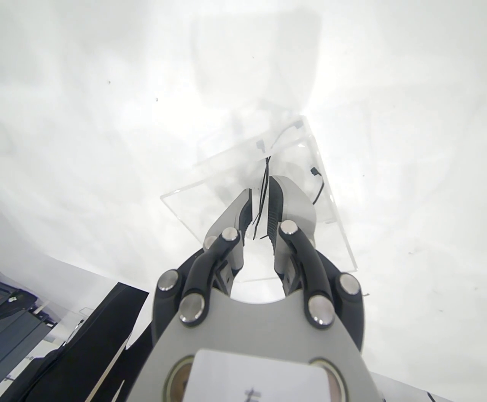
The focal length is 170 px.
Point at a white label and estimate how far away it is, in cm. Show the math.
Pixel: (258, 374)
Edge pixels: (189, 376), (328, 376)
Apparent span = 328 - 189 = 139 px
True span ≈ 3.8 cm
Distance from the camera = focal length × true span / apparent span = 170 × 3.8 / 139 = 4.6 cm
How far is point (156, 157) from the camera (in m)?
0.14
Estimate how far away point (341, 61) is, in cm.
8.7
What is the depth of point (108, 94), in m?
0.12
